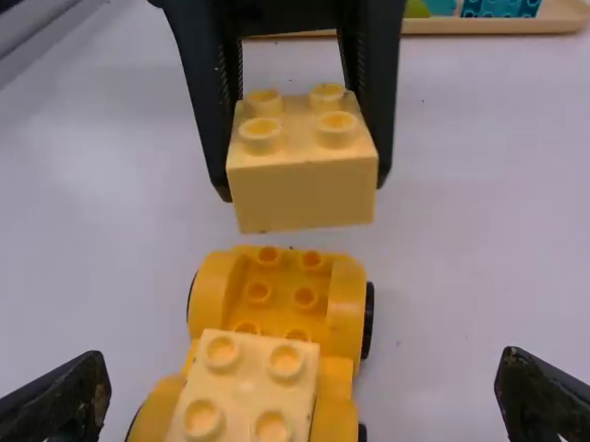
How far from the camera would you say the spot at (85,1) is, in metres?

0.423 metres

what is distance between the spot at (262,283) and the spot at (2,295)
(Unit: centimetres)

11.8 centimetres

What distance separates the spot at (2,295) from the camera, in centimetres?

16.6 centimetres

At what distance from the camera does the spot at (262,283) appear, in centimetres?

13.0 centimetres

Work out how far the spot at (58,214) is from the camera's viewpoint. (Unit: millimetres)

201 millimetres

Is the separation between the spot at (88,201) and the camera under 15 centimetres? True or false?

false

